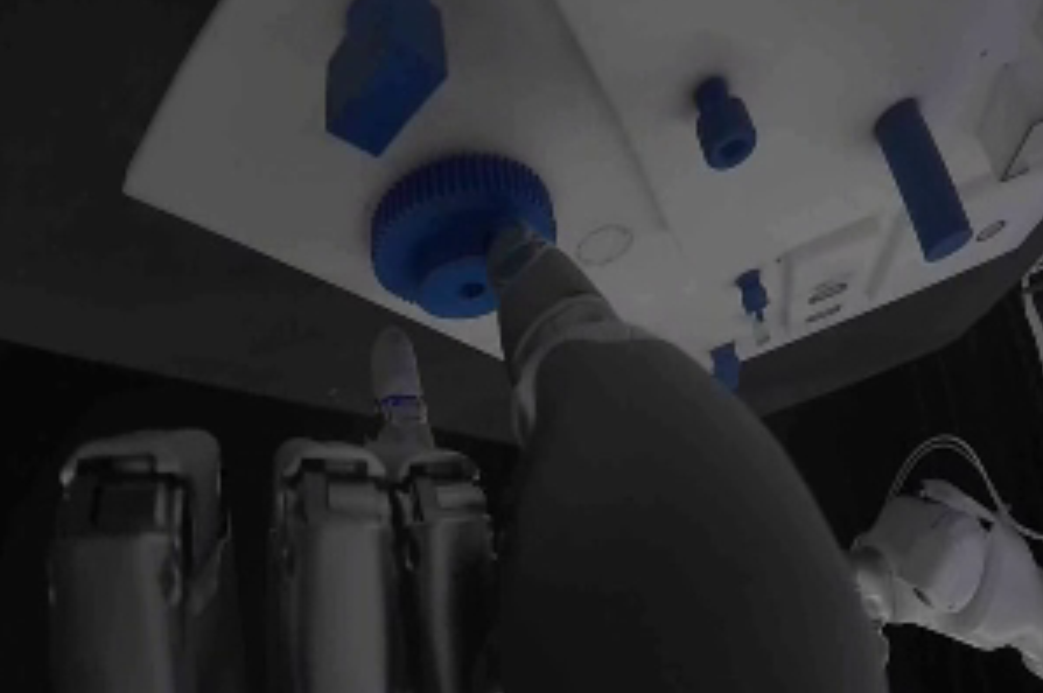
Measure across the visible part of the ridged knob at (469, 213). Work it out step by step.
Actual span: about 5.1 cm
Endpoints: (401, 297), (512, 161)
Span in pixels = sqrt((512 - 401)^2 + (297 - 161)^2) = 176 px
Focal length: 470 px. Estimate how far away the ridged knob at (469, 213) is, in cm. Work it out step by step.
Depth = focal length * actual span / span in pixels = 470 * 5.1 / 176 = 13.6 cm
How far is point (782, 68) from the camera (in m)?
0.093
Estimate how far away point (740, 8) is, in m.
0.079
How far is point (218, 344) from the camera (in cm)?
19.7
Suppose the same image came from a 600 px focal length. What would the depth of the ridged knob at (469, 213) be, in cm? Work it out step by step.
Depth = focal length * actual span / span in pixels = 600 * 5.1 / 176 = 17.4 cm
